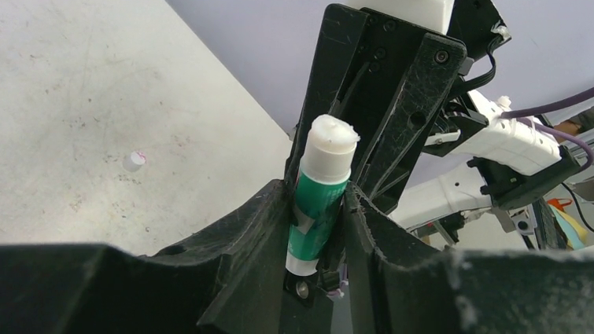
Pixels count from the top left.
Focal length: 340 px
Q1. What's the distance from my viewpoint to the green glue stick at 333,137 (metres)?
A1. It's roughly 0.115 m from the lens.

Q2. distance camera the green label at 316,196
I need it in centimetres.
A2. 12.7 cm.

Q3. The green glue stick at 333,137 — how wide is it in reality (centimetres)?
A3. 1.6 cm

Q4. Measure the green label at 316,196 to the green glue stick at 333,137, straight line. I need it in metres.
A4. Straight line: 0.025 m.

